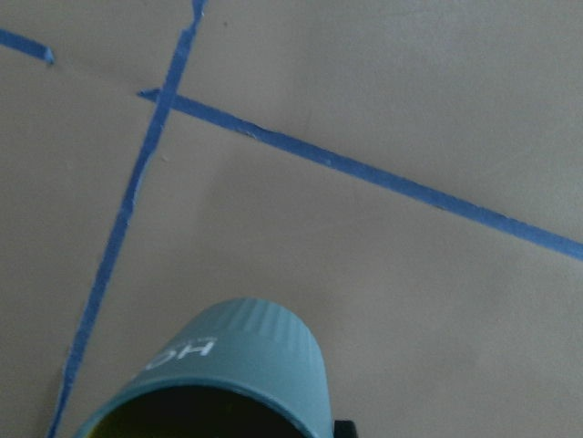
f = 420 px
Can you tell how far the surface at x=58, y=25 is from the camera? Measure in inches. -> 11 inches.
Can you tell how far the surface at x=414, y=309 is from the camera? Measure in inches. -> 11 inches.
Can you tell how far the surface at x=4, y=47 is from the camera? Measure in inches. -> 11 inches.
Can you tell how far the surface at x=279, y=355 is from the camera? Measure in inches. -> 5 inches.
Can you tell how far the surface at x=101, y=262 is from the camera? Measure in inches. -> 11 inches.
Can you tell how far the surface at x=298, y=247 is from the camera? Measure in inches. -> 11 inches.
